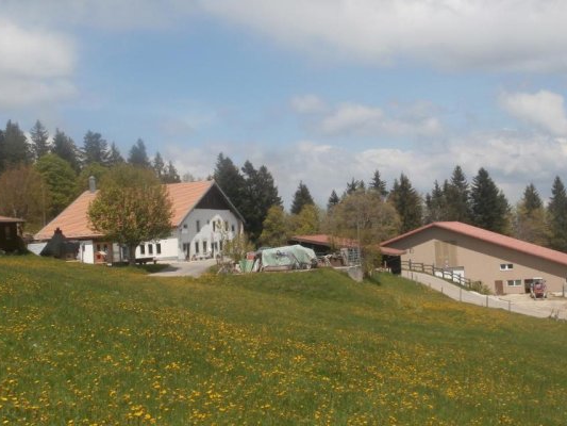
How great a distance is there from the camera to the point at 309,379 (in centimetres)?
1305

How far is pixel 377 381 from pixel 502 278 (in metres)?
66.3

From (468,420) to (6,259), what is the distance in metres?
36.2

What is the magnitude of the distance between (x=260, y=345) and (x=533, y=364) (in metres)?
10.9

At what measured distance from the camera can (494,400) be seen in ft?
47.9

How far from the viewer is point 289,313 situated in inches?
1051

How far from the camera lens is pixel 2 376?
956 centimetres

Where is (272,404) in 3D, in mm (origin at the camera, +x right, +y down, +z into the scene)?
(-191, 3404, 10781)

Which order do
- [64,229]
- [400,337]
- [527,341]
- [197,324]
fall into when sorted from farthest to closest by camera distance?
[64,229] > [527,341] > [400,337] > [197,324]

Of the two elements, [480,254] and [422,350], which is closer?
[422,350]

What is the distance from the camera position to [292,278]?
40265 mm

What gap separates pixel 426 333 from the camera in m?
26.3

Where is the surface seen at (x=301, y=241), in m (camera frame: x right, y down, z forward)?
(2.13, 3.34, 71.75)

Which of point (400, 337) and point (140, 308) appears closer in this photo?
point (140, 308)

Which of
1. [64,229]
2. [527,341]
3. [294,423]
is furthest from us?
[64,229]

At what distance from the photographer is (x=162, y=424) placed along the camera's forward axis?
28.2ft

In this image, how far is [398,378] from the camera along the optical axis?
49.2 feet

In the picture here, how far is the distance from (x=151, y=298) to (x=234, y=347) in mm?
9342

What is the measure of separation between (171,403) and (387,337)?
14850mm

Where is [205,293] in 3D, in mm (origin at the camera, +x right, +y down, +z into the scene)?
(-3878, 4010, 30067)

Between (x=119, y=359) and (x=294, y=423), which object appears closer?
(x=294, y=423)

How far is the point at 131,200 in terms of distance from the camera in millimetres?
47749

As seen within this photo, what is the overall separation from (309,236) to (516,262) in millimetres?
25532
